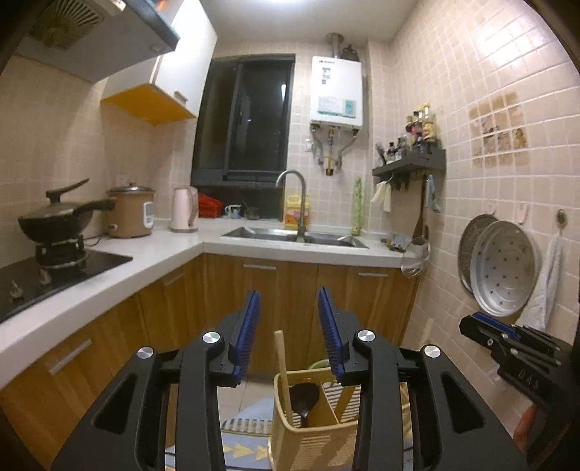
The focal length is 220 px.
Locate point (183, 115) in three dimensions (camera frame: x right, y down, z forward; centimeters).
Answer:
(-64.6, -75.4, 109.1)

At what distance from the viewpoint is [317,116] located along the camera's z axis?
1.266 m

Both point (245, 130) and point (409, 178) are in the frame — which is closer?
point (409, 178)

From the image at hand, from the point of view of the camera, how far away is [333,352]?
76mm

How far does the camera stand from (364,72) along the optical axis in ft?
4.102

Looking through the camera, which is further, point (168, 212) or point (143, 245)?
point (168, 212)

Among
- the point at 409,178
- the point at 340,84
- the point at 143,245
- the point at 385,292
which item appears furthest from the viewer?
the point at 340,84

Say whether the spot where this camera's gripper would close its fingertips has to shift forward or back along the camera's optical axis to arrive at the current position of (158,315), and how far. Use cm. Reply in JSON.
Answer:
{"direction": "forward", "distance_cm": 48.5}

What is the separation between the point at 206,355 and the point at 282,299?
0.961 meters

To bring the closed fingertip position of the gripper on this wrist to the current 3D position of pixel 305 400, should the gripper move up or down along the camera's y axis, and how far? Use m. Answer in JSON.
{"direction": "down", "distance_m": 0.127}

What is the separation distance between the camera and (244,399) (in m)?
0.935

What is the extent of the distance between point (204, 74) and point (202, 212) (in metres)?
0.980

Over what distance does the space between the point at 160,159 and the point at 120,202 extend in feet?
1.779

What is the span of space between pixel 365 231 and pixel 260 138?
982 mm

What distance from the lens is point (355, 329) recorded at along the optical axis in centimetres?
8.4

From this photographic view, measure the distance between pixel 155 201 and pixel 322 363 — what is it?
1393mm

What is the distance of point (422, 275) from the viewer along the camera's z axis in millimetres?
948

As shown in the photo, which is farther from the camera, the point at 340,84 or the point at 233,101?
the point at 233,101

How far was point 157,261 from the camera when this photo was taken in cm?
60.0

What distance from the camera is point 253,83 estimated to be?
55.50 inches

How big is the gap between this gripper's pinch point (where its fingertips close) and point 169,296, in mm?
728

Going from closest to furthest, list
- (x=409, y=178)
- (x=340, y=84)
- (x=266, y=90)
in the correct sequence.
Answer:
(x=409, y=178) → (x=340, y=84) → (x=266, y=90)

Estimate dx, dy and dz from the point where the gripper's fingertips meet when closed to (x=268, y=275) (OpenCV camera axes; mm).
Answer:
(-98, 124, 846)

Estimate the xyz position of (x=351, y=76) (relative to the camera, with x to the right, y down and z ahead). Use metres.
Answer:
(0.417, -1.122, 1.192)

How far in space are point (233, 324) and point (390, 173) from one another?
1.173 metres

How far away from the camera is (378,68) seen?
3.779 feet

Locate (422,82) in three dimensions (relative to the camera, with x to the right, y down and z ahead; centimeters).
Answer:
(72.0, -86.3, 82.9)
